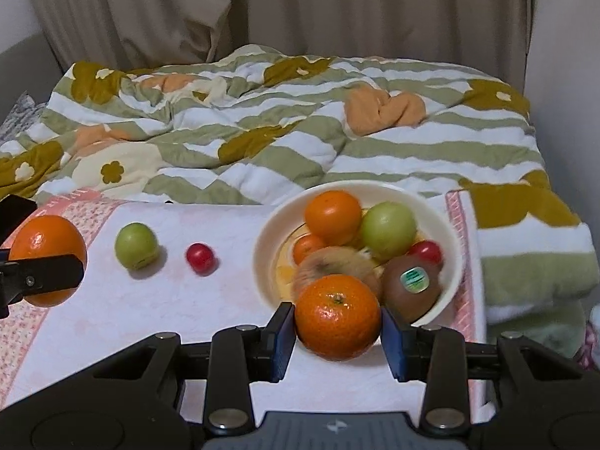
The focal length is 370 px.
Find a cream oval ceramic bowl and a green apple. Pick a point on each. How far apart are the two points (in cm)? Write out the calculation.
Cream oval ceramic bowl: at (436, 228), depth ≈ 37.1 cm
Green apple: at (389, 224), depth ≈ 34.5 cm
Difference in the image plane ≈ 5.2 cm
Depth difference = 37.1 − 34.5 = 2.6 cm
Total distance = √(difference in the image plane² + depth difference²) = √(5.2² + 2.6²) = 5.8 cm
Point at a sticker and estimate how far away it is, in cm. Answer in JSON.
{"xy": [414, 279], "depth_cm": 30.0}
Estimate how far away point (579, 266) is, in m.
0.464
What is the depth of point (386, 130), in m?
0.898
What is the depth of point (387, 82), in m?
1.101
